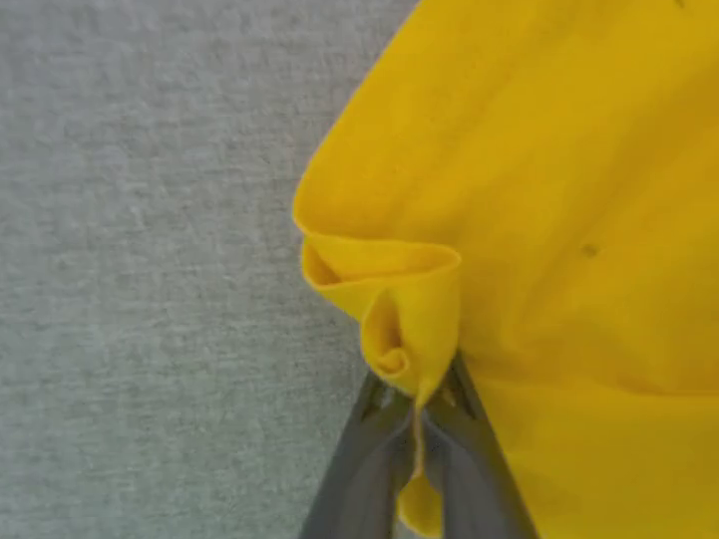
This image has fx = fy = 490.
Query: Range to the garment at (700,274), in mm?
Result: about 90 millimeters
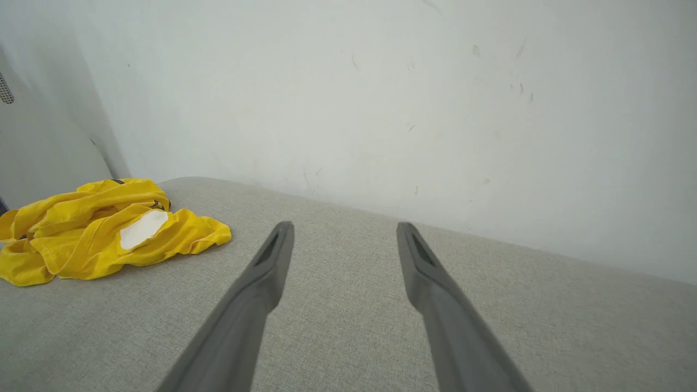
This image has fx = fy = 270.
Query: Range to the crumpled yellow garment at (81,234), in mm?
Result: about 319 millimeters
